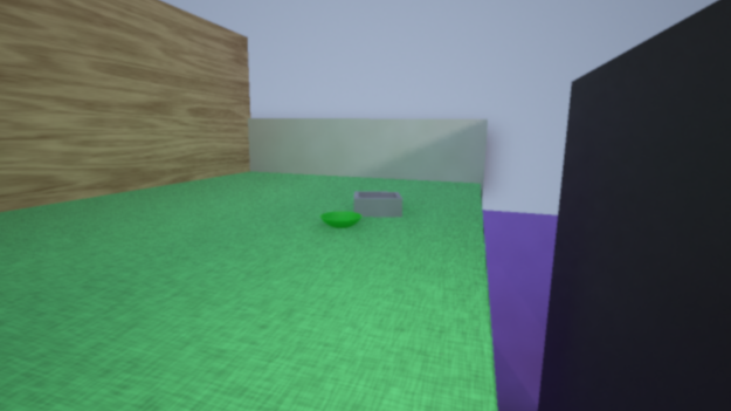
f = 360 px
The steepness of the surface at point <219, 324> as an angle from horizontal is 0°.
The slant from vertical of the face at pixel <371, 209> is 0°.
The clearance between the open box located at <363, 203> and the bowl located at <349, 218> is 3.8 cm.
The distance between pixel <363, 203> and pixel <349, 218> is 6.0 cm.
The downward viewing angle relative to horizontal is 12°.
